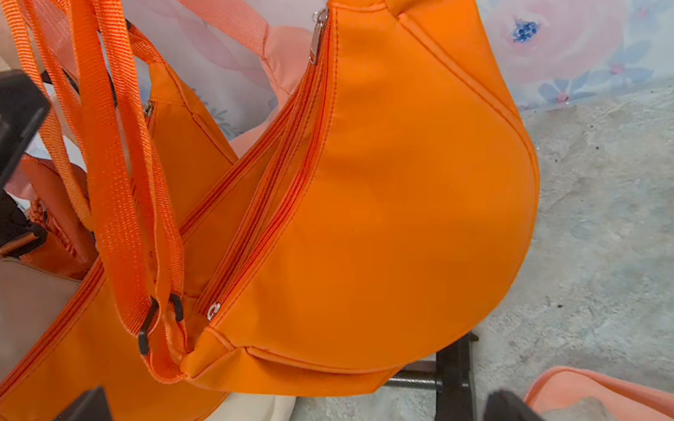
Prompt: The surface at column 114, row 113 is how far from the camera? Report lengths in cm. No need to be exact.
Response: Depth: 19 centimeters.

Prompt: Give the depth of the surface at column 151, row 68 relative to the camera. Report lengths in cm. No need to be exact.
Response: Depth: 31 centimeters.

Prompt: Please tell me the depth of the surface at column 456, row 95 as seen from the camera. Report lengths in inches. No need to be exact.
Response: I'd estimate 9 inches.

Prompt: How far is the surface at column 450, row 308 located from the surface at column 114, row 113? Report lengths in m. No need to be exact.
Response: Roughly 0.24 meters.

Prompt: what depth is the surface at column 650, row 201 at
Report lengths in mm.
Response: Roughly 406 millimeters.

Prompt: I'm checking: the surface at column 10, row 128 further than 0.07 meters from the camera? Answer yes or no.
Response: yes

